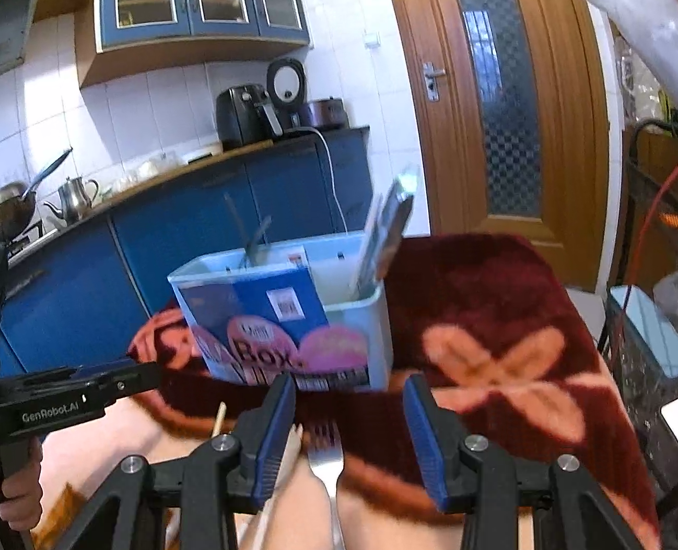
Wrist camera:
Which is nearer to us in this shot, the spot at column 277, row 387 or the spot at column 303, row 183? Tell me briefly. The spot at column 277, row 387.
how far away is the spot at column 367, row 427 from the spot at column 262, row 291
Tell me briefly. ~12.3 centimeters
Find the distance between the spot at column 178, row 405 and the camera. Tell me briefly. Close to 26.4 centimeters.
